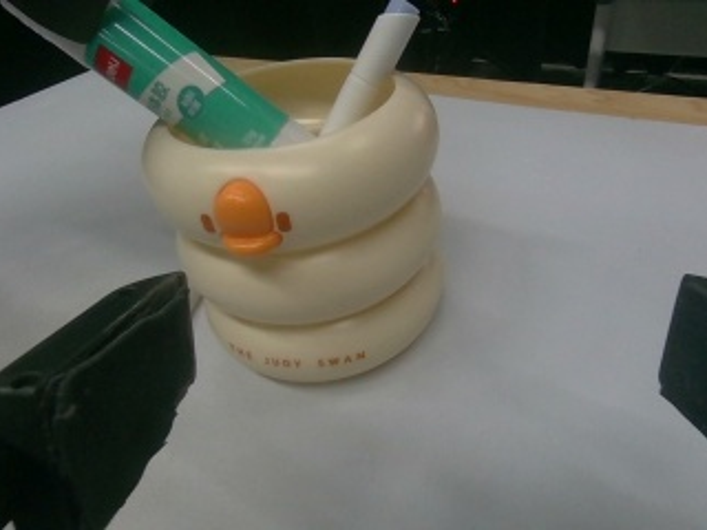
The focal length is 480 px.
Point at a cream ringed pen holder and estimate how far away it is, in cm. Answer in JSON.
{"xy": [303, 219], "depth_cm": 13.5}
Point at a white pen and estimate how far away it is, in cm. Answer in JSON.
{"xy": [396, 25], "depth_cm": 15.8}
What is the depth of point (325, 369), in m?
0.176
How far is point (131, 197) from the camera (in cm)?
32.6
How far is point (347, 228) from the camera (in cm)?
14.3
